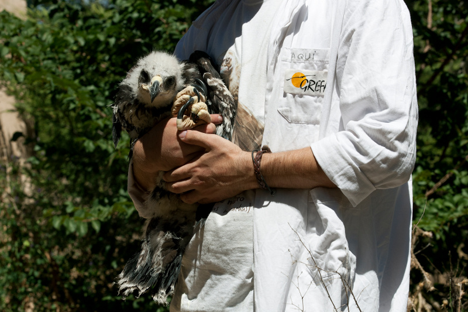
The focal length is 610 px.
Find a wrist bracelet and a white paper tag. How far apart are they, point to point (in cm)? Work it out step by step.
Wrist bracelet: pixel (257, 168), depth ≈ 102.8 cm
White paper tag: pixel (305, 82), depth ≈ 103.3 cm
Offset in the image plane ≈ 16.5 cm
Depth offset = 103.3 − 102.8 = 0.5 cm
Distance = √(offset in the image plane² + depth offset²) = √(16.5² + 0.5²) = 16.5 cm
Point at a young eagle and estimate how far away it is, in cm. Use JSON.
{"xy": [138, 117], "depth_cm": 123.8}
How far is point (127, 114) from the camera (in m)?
1.244
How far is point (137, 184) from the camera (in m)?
1.269
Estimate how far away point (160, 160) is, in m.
1.154
